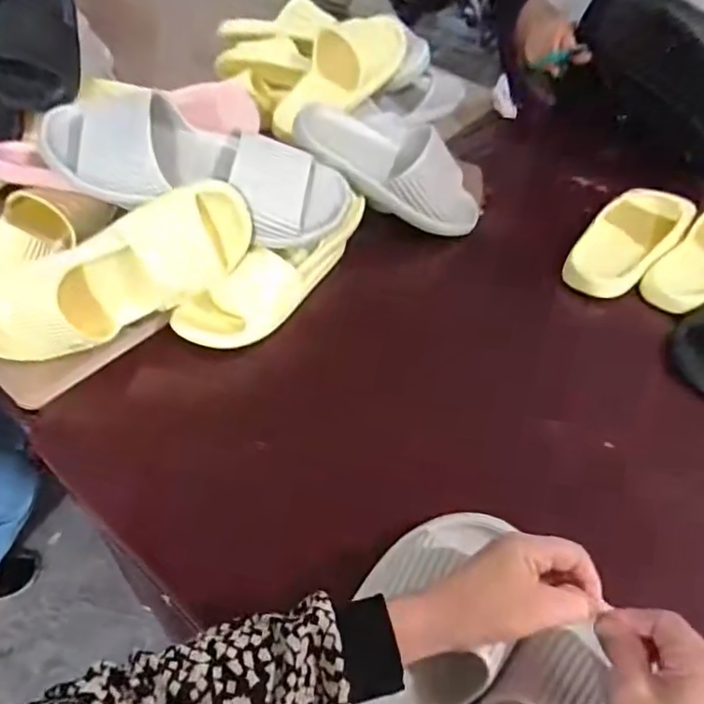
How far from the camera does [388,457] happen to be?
786 mm

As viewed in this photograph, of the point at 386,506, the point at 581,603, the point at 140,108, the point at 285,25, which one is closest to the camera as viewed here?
the point at 581,603

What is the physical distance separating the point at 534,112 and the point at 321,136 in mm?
554

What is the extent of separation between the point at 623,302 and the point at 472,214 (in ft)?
0.74

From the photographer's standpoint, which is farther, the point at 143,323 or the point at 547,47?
the point at 547,47

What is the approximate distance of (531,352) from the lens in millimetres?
771

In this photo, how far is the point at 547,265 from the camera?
815 millimetres

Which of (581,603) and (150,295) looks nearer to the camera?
(581,603)

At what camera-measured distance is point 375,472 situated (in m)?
0.79

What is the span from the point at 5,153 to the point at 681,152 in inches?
35.70

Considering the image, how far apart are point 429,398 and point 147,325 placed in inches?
15.36

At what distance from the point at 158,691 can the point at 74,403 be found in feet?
1.25

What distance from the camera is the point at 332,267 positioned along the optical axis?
29.47 inches

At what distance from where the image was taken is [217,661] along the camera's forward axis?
1.040 ft

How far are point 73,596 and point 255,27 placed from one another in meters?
1.18

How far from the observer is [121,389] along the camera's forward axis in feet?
2.08

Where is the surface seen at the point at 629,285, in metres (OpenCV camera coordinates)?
(0.344, -0.077, 0.759)

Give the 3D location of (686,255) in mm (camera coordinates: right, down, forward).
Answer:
(437, -120, 813)

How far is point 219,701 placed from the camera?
0.998ft

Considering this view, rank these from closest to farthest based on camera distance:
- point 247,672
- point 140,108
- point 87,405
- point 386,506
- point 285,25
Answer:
point 247,672
point 140,108
point 87,405
point 386,506
point 285,25

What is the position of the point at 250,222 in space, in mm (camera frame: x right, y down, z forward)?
(-110, -134, 602)

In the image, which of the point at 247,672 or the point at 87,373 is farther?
the point at 87,373

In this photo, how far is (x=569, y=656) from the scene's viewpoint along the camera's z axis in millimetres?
395
